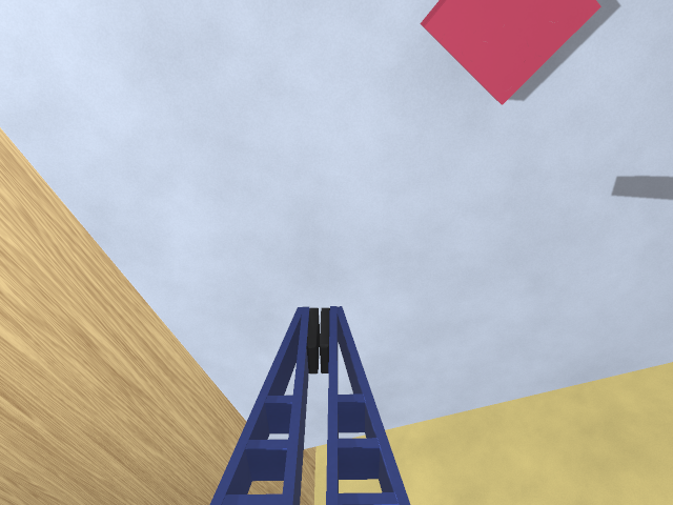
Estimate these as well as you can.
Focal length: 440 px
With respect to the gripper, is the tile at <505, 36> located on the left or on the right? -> right
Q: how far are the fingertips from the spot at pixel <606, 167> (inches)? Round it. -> 7in
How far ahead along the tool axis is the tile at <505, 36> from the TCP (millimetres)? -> 96mm
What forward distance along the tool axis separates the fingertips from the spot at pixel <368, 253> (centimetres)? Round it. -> 11cm
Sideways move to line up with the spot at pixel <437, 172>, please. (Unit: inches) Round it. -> 2in to the right
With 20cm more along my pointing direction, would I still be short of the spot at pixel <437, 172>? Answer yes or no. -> no
